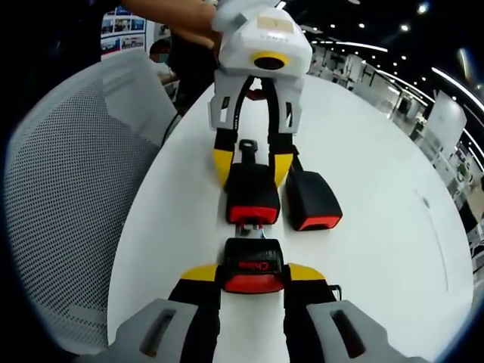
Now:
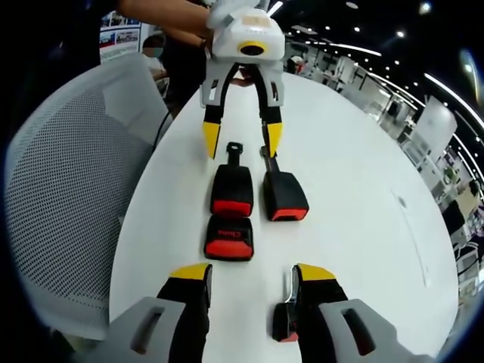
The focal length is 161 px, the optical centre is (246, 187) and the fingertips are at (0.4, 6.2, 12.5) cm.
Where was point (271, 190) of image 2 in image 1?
[297, 195]
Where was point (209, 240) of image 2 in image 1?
[229, 260]
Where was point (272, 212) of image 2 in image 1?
[300, 220]
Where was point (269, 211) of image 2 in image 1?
[295, 219]
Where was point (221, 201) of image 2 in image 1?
[239, 207]
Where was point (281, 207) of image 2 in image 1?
[311, 215]
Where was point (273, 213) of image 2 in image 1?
[301, 222]
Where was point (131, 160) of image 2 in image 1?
[134, 161]
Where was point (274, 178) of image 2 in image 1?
[300, 179]
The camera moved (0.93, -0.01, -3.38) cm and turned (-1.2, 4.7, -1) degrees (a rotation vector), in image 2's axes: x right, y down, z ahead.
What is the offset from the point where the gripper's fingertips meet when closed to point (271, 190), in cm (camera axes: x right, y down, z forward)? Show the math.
Match in image 1: (297, 195)
Lens distortion: too large to triangulate
Depth ≈ 20.2 cm
Right of the camera = (x - centre x) * depth / focal length = (271 - 246) * 20.2 / 161 = 3.1 cm
Down from the camera = (y - centre y) * depth / focal length = (190 - 187) * 20.2 / 161 = 0.4 cm
Offset = (right, down, depth) - fingertips = (3.1, 0.4, 20.2) - (0.4, 6.2, 12.5) = (2.7, -5.8, 7.7) cm
Between the fingers? no
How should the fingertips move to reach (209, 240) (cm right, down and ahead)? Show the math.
Match in image 1: (229, 260)
Lens distortion: small
Corrected for the turn = (229, 260) rotated by (1.2, -4.7, 1) degrees = (214, 256)
Shift in y = 256 - 240 = 16 px
Pixels from centre = 256 - 187 = 69 px
Depth = (focal length * move down - pixels from centre * move ahead) / shift = (161 * (-0.01) - 69 * (-3.38)) / 16 = (-1.61 - (-233.22)) / 16 = 231.61 / 16 = 14.5 cm
Right of the camera ≈ -3.5 cm
Down from the camera ≈ 5.1 cm
Offset = (right, down, depth) - fingertips = (-3.5, 5.1, 14.5) - (0.4, 6.2, 12.5) = (-3.9, -1.1, 2.0) cm
Between the fingers? no
